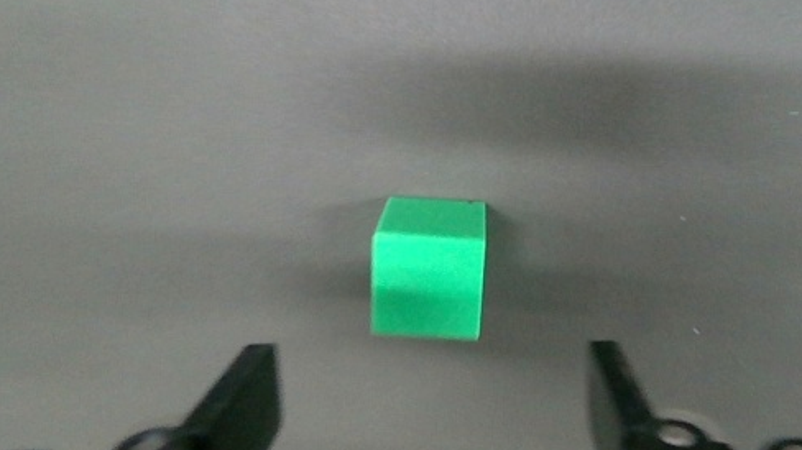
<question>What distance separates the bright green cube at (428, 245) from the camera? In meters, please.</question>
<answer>~0.189 m</answer>
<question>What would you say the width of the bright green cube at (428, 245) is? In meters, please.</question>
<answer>~0.033 m</answer>
